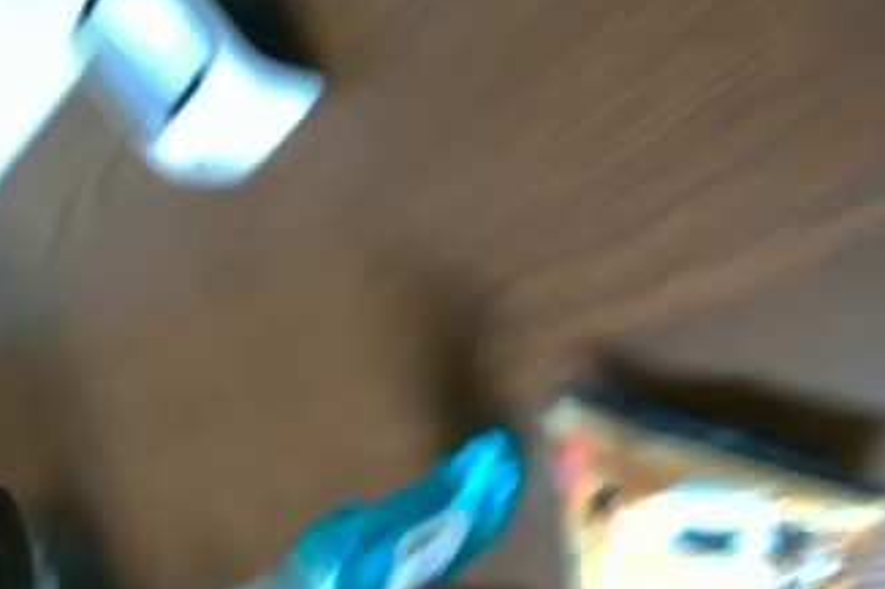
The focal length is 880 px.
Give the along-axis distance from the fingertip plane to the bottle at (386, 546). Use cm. 20.6 cm ahead.
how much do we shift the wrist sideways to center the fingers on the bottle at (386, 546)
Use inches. 1.0 in left to line up with the bottle at (386, 546).
